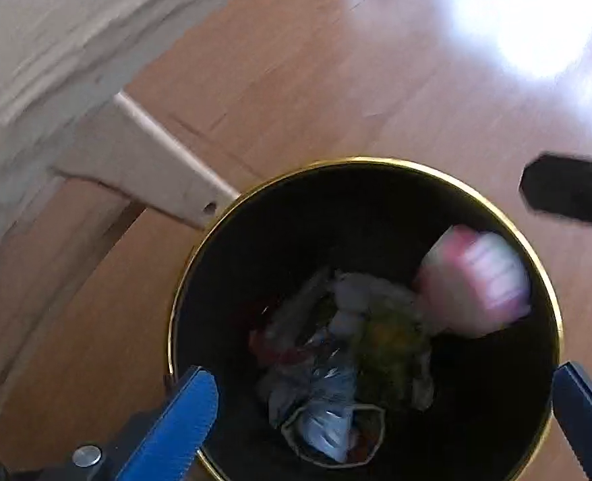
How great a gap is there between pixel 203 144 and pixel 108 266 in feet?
0.725

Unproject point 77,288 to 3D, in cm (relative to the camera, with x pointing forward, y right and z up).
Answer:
(49.2, -29.2, -5.9)

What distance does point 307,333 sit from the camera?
418 millimetres

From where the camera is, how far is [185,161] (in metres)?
0.211

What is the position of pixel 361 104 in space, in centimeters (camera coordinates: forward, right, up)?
(61.2, 9.5, 21.0)

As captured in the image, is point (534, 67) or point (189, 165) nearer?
point (189, 165)

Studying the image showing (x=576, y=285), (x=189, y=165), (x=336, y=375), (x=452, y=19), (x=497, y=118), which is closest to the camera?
(x=189, y=165)

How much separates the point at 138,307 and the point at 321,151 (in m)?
0.324

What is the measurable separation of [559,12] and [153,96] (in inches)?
36.53

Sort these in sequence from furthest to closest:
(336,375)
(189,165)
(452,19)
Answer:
(452,19)
(336,375)
(189,165)

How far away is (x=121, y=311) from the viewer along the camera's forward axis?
48.4 cm

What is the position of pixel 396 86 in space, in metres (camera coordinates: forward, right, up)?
(0.628, 0.156, 0.252)

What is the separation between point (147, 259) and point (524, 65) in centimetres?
74.0

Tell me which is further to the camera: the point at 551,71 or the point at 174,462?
the point at 551,71

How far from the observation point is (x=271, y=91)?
0.624 m

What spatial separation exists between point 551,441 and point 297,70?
674mm

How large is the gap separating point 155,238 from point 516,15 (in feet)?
2.780

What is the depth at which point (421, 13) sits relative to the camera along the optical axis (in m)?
0.701

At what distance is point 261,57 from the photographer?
2.143ft

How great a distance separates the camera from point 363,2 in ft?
2.332

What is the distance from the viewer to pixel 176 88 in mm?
634

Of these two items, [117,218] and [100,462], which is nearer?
[100,462]

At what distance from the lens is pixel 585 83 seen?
2.172 ft
